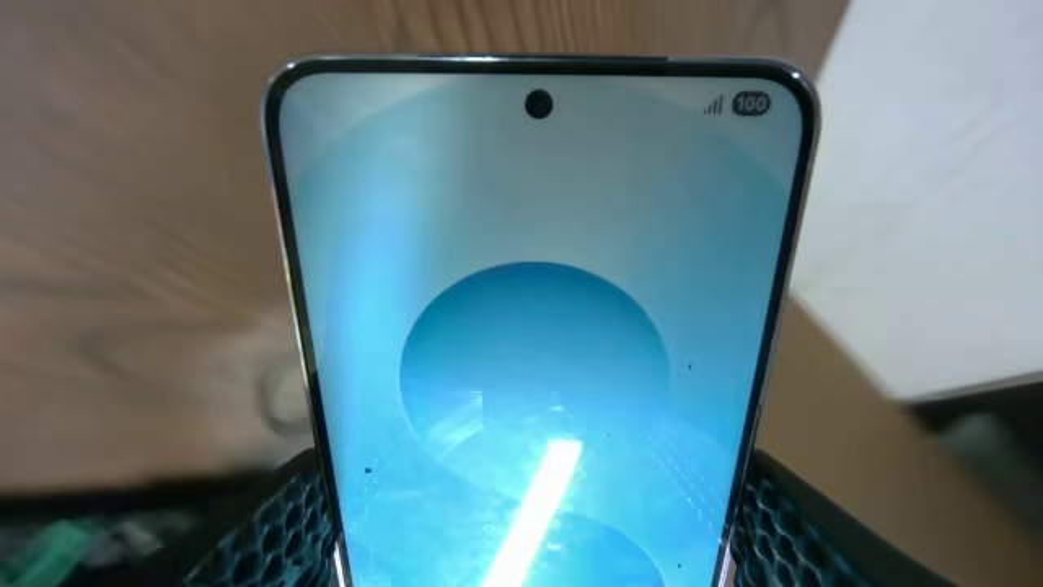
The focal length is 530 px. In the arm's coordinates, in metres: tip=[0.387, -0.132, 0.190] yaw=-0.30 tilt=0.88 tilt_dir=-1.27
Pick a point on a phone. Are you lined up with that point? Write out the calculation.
Phone: pixel (541, 203)
Going straight down, the gripper lands at: (520, 482)
Error right in the picture ≈ 0.019 m
Error up in the picture ≈ 0.043 m
Picture right, in the arm's axes = (cos(yaw), sin(yaw)) = (cos(-0.30), sin(-0.30)) = (0.955, -0.296)
Picture up, in the arm's axes = (-sin(yaw), cos(yaw)) = (0.296, 0.955)
Move = error right × picture right + error up × picture up = 0.019 × (0.955, -0.296) + 0.043 × (0.296, 0.955) = (0.031, 0.035) m
Goal = tip + move = (0.387, -0.132) + (0.031, 0.035) = (0.418, -0.097) m
Length of the move = √(0.031² + 0.035²) = 0.047 m
Lined up (within 0.02 m)? 0.047 ≥ 0.02, so no
